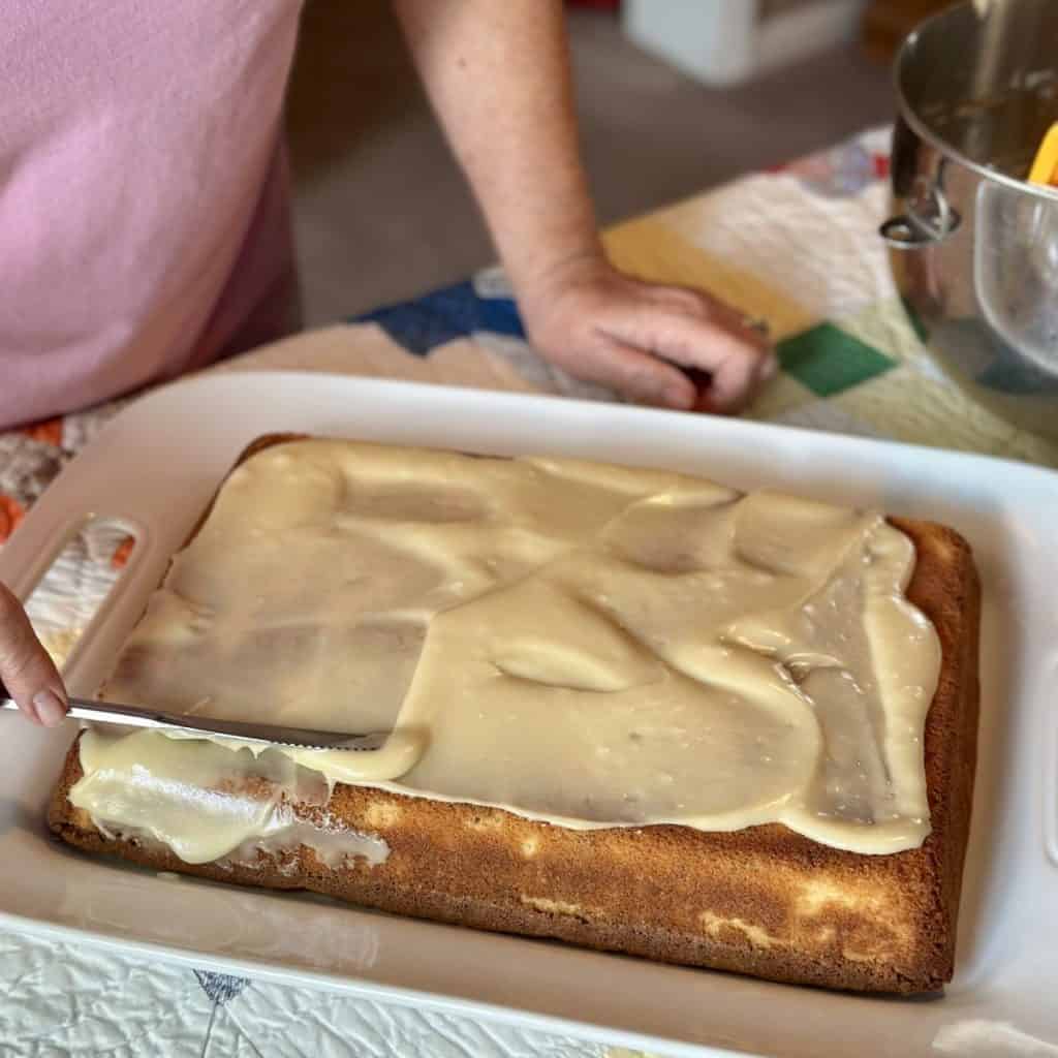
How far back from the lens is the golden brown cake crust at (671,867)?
Approximately 72.2 cm.

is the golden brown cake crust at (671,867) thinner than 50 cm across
yes

